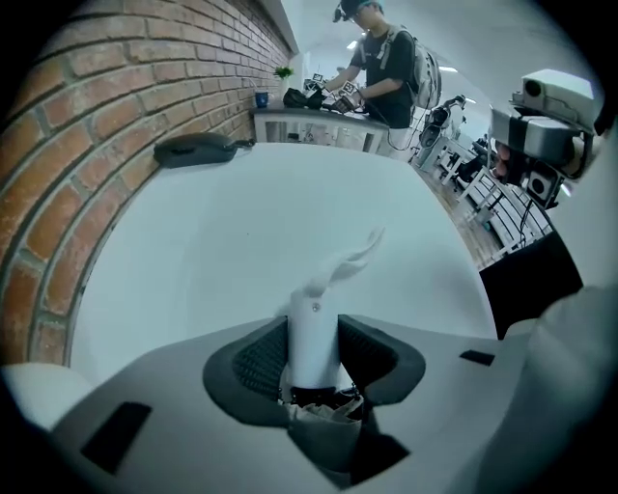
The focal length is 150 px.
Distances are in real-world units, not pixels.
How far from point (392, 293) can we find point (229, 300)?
15.2 centimetres

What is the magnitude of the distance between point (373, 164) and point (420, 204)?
130 millimetres

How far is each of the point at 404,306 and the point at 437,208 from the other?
0.733ft

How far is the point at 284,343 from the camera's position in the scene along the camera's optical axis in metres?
0.089

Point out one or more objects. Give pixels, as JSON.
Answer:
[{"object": "pale folded umbrella", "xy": [314, 300]}]

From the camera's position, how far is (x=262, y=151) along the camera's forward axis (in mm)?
255

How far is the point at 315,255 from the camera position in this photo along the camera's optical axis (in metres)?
0.145

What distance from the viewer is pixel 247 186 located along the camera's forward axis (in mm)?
193

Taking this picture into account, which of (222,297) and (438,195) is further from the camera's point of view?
(438,195)

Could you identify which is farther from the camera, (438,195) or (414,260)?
(438,195)

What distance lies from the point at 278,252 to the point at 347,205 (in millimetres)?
113

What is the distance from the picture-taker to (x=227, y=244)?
0.141 m

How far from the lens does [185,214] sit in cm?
15.7

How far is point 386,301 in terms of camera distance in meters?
0.125

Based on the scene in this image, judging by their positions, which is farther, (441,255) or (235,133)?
(235,133)

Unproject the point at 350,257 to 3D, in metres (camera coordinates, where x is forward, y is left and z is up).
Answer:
(0.143, -0.041, -0.010)

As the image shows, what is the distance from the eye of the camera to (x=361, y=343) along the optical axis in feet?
0.227

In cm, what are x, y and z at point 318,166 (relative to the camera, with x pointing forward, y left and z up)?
(23.9, -1.5, 14.4)
